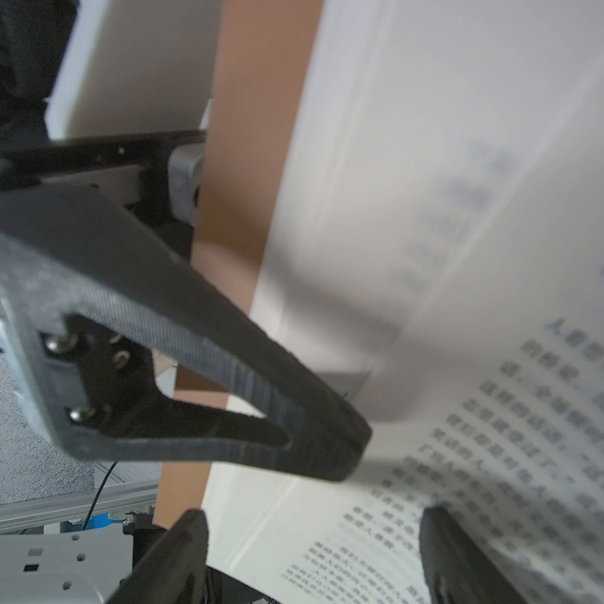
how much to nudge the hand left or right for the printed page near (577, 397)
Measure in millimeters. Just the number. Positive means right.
49
